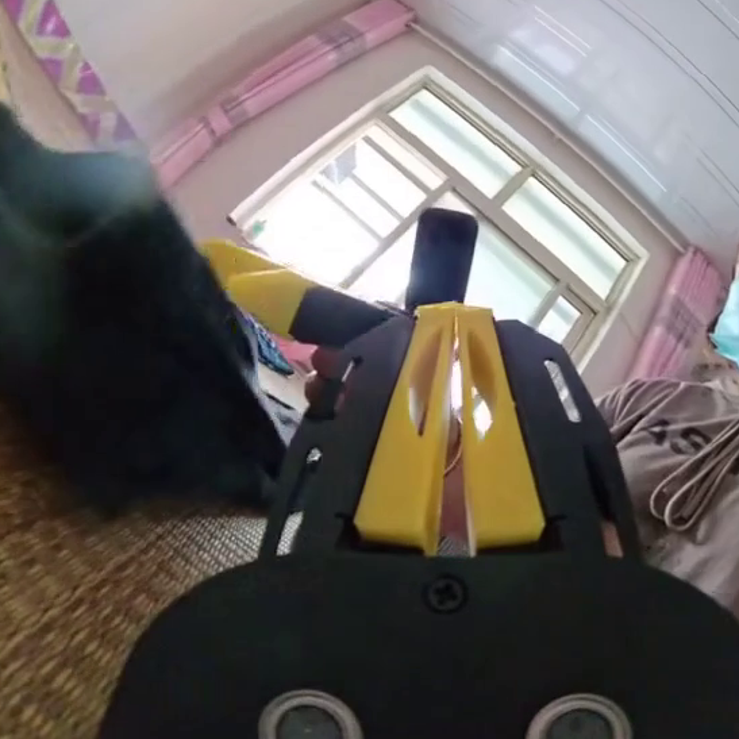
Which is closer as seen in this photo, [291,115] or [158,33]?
[158,33]

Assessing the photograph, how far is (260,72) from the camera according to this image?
6.252 ft

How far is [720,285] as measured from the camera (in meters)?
2.013

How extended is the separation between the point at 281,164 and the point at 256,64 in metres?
0.846

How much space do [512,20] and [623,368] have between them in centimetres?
244.8

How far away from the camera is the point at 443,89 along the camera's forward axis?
2186mm

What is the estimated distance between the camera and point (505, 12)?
158.3 cm

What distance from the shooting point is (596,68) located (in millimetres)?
1519

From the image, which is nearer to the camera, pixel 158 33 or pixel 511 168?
pixel 158 33

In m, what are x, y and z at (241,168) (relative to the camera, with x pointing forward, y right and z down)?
(2.061, -0.829, -1.160)

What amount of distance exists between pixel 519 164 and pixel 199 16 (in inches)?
90.98

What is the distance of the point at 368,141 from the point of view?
225.9cm

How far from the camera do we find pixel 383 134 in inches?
88.68

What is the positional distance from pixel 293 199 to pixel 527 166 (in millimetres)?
1628

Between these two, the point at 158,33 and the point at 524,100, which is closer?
the point at 158,33

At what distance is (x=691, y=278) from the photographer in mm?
2022

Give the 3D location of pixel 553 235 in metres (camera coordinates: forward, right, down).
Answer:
(2.312, 1.263, -0.916)

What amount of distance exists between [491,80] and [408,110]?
65.6 centimetres

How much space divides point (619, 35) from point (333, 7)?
199.0 cm

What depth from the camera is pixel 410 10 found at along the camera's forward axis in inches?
77.77

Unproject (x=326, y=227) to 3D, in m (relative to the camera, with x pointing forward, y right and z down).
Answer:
(2.234, -0.287, -0.850)
